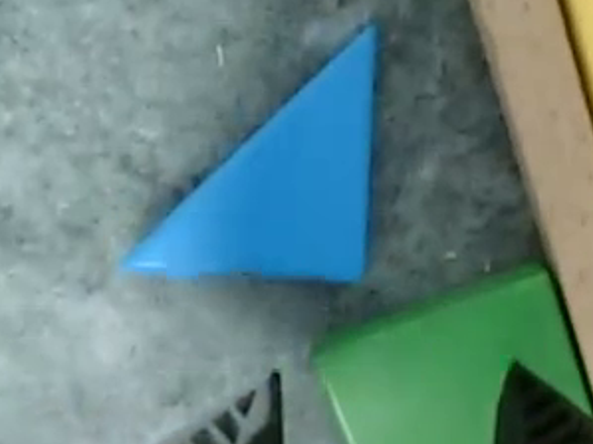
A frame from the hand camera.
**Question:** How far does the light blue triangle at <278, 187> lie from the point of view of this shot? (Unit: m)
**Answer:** 0.114 m.

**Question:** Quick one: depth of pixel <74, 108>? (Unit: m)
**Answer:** 0.119 m.

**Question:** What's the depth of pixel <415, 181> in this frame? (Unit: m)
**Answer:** 0.119 m.

